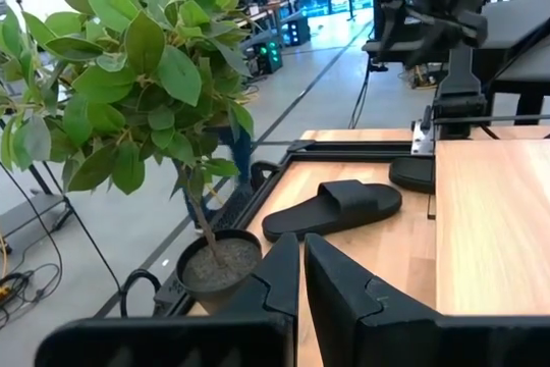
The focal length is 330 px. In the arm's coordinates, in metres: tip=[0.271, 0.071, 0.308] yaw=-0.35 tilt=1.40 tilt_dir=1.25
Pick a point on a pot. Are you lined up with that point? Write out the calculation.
Pot: pixel (211, 281)
Where the gripper would land if it went straight down: below the picture
Error right in the picture ≈ -0.132 m
Error up in the picture ≈ 0.228 m
Picture right, in the arm's axes = (cos(yaw), sin(yaw)) = (cos(-0.35), sin(-0.35)) = (0.939, -0.343)
Picture up, in the arm's axes = (-sin(yaw), cos(yaw)) = (0.343, 0.939)
Move = error right × picture right + error up × picture up = -0.132 × (0.939, -0.343) + 0.228 × (0.343, 0.939) = (-0.046, 0.259) m
Goal = tip + move = (0.271, 0.071) + (-0.046, 0.259) = (0.225, 0.330) m
Length of the move = √((-0.046)² + 0.259²) = 0.263 m
Lined up (within 0.02 m)? 0.263 ≥ 0.02, so no
